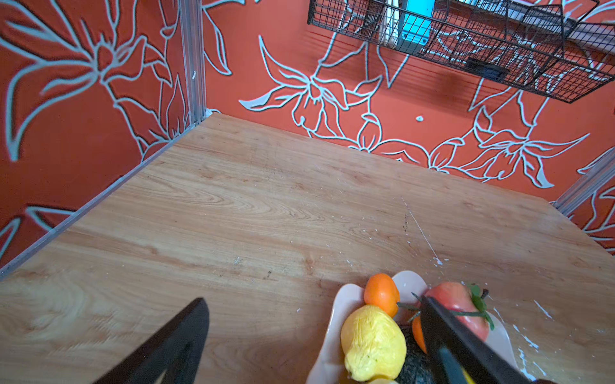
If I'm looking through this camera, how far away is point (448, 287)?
Around 0.239 meters.
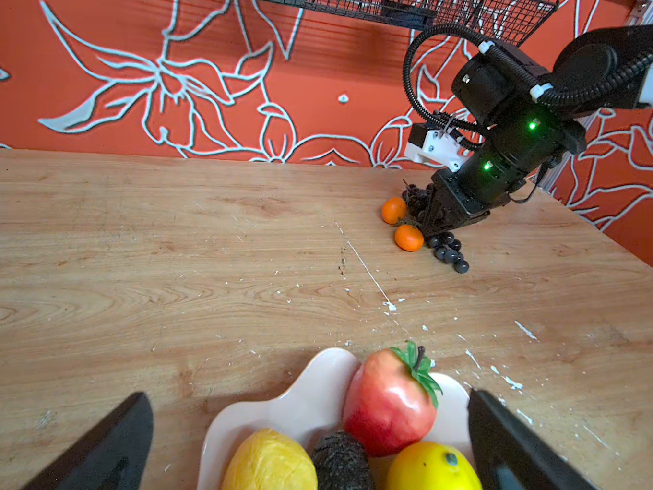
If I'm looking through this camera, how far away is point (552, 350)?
Around 0.418 meters.
